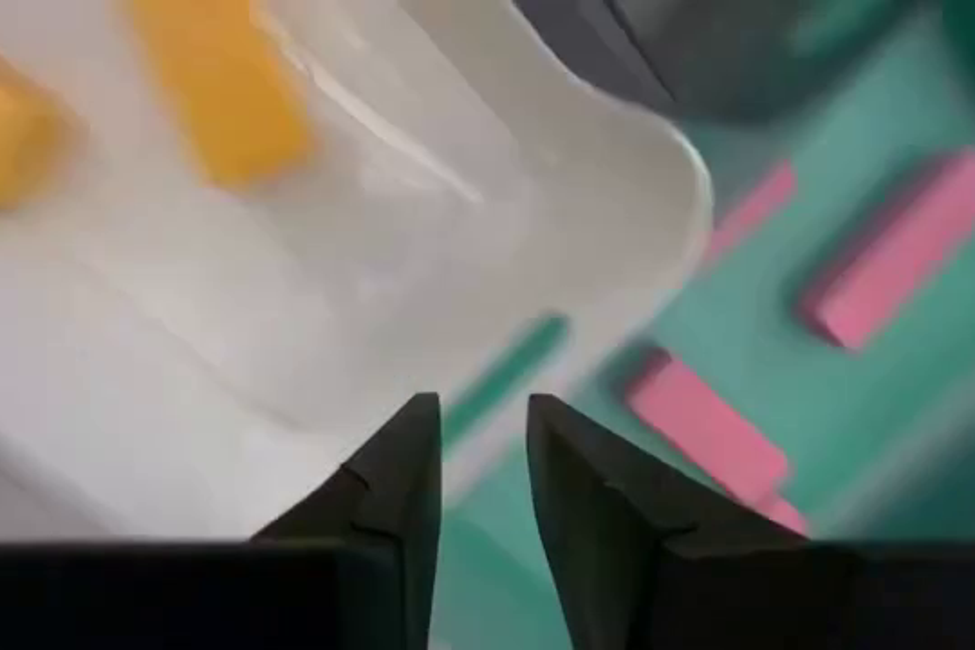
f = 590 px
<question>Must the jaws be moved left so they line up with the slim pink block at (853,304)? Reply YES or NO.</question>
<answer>NO.</answer>
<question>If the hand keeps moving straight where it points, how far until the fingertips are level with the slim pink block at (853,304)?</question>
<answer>Roughly 10.0cm.</answer>
